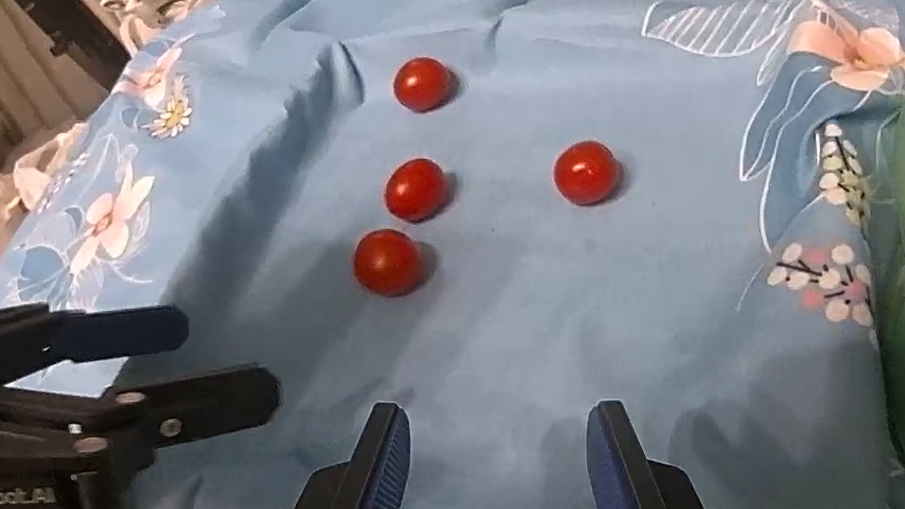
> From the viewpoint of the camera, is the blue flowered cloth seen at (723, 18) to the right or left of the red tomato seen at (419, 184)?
Right.
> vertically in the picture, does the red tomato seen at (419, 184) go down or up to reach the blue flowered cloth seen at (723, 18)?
Up.
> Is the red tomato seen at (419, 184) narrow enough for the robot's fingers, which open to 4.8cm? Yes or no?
Yes.
